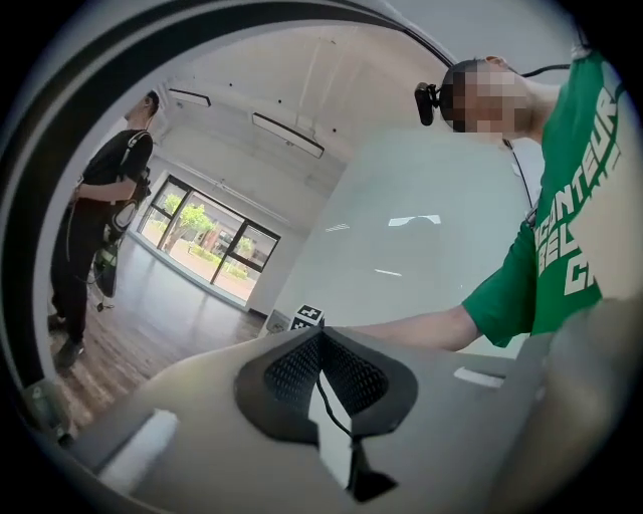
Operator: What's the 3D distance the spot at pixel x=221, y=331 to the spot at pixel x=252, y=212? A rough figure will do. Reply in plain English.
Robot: Approximately 2.5 meters.
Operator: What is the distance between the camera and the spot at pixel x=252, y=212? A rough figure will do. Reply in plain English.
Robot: Depth: 3.1 meters.
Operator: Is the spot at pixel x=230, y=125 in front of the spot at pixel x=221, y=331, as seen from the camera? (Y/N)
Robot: N
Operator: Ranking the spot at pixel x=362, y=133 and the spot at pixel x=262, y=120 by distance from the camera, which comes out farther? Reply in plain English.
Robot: The spot at pixel x=362, y=133 sits farther back.
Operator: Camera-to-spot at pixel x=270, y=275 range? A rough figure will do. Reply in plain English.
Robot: Roughly 3.1 meters from the viewpoint.
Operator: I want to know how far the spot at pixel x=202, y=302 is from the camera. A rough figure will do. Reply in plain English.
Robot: It's roughly 2.1 meters from the lens.
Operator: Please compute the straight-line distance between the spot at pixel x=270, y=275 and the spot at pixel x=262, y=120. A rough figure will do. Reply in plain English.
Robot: It's about 2.7 meters.
